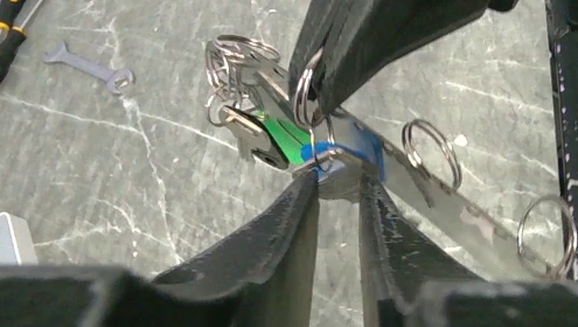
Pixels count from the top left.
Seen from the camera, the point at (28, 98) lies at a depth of 0.652 m.
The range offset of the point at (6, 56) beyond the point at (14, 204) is 0.113 m.
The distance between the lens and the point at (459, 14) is 0.154 m.
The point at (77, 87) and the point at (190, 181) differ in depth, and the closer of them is the point at (190, 181).
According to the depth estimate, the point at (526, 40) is 0.405 m from the camera.
